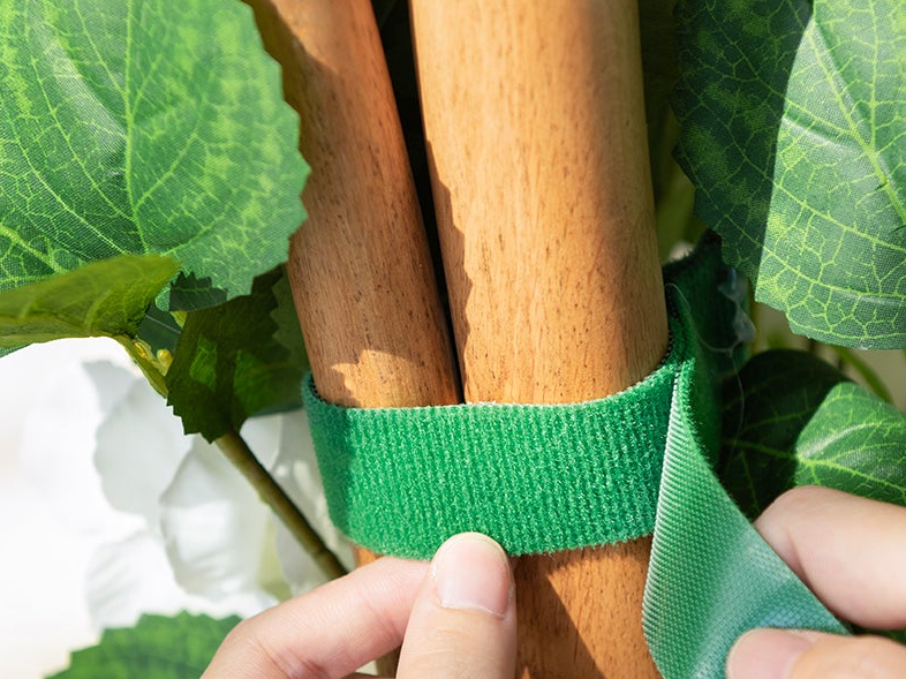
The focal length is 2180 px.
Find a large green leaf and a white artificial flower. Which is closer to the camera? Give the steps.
Large green leaf: at (867, 108), depth ≈ 38.4 cm
White artificial flower: at (170, 500), depth ≈ 50.5 cm
Compare the depths: 38.4 < 50.5
Closer: large green leaf
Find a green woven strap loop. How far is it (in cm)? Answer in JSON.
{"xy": [496, 469], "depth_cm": 39.7}
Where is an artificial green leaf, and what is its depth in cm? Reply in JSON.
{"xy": [136, 77], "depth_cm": 36.8}
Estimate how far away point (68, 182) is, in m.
0.387
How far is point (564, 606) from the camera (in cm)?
42.2
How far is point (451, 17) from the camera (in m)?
0.362
